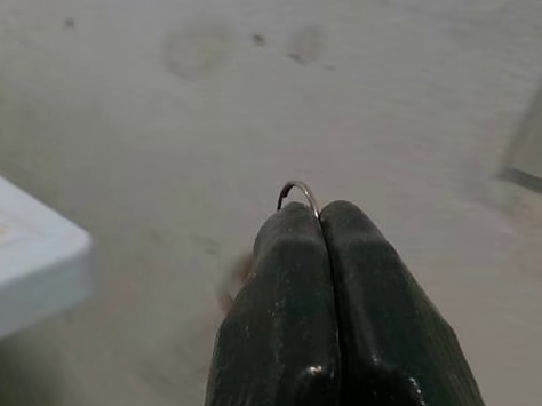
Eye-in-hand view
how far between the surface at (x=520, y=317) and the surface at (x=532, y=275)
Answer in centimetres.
2.7 cm
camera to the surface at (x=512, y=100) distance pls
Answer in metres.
0.238 m
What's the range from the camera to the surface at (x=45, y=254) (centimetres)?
30.3 cm
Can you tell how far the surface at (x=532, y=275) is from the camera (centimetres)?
25.1 cm
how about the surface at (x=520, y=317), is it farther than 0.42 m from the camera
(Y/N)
N
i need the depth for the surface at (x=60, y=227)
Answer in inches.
13.2 in
